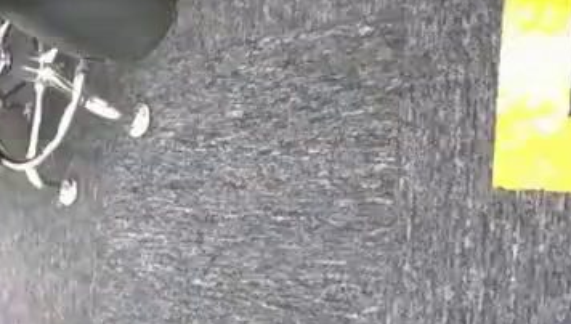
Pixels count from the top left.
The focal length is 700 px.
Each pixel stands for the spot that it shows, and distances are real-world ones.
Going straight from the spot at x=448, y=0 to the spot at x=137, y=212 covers 0.486 m.
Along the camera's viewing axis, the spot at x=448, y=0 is 0.686 m out.
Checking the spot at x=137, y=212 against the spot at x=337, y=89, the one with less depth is the spot at x=337, y=89.
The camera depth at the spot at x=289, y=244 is 0.767 m.
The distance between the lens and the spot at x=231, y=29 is 0.866 m.
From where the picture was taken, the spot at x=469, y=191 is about 0.646 m away.
